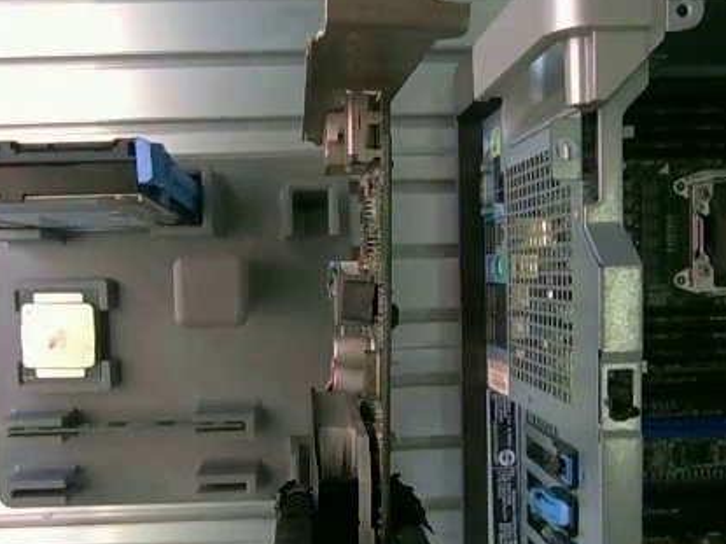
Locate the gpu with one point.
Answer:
(363,315)

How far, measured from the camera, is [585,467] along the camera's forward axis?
281 mm

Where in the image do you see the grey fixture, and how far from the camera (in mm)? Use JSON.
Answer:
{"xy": [240, 403], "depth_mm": 413}

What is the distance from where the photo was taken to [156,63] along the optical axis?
1.366 ft

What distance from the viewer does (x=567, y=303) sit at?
29.8 cm

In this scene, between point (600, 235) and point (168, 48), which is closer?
point (600, 235)

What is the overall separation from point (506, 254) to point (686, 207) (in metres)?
0.129

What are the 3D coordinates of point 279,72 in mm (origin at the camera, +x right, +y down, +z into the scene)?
(-52, -121, 423)

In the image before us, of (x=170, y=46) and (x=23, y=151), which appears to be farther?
(x=170, y=46)

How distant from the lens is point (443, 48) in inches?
17.03

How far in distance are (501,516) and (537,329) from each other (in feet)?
0.482

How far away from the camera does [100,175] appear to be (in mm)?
260

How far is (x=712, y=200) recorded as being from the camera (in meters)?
0.426

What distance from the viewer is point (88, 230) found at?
0.386 metres

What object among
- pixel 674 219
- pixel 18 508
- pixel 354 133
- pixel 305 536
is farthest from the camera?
pixel 674 219

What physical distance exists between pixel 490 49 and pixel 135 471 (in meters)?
0.311

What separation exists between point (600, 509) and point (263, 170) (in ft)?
0.862

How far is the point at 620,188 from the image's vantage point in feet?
0.928

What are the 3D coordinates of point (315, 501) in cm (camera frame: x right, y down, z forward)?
(-1.0, 4.6, 13.7)
